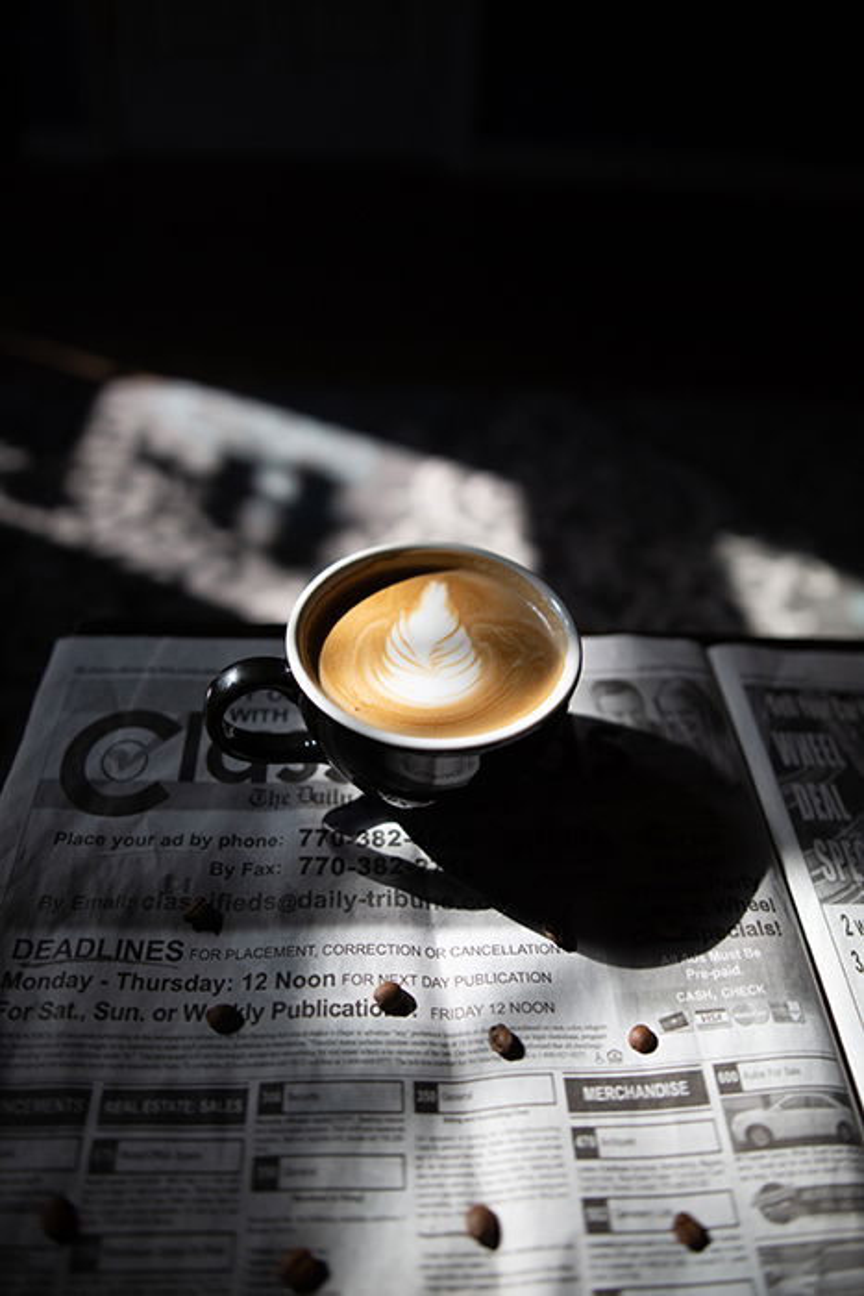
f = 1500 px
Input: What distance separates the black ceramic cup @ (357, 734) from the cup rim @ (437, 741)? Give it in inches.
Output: 1 inch.
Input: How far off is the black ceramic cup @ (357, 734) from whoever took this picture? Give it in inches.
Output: 18 inches.
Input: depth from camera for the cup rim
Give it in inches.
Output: 18 inches.
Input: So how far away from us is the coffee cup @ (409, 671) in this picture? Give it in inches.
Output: 20 inches.
